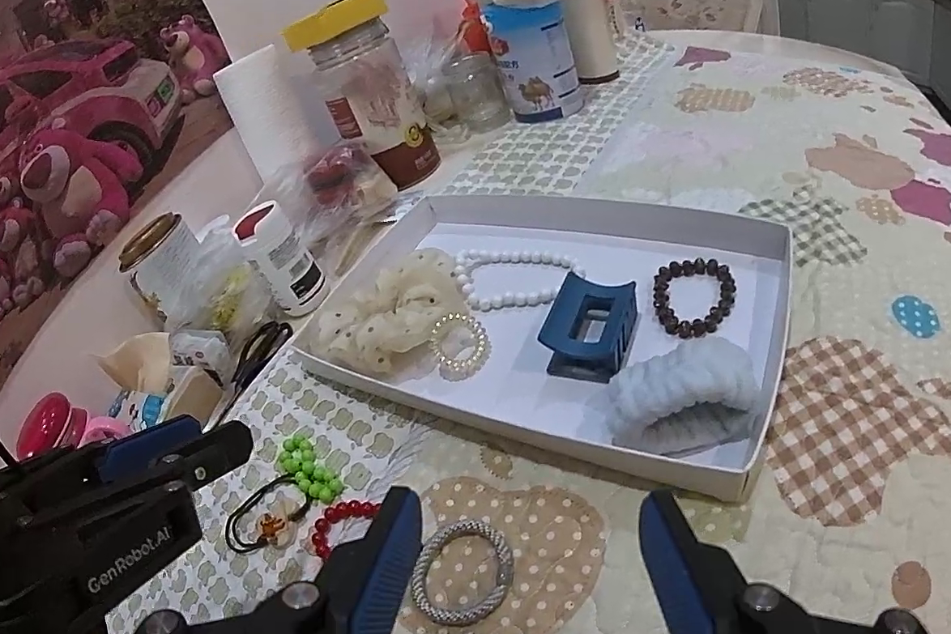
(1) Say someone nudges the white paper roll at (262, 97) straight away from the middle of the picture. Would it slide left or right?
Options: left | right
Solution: left
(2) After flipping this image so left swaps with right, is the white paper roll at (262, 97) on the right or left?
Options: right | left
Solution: right
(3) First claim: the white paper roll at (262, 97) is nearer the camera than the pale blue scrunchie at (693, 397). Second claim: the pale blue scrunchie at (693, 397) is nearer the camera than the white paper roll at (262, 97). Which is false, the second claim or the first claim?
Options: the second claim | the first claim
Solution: the first claim
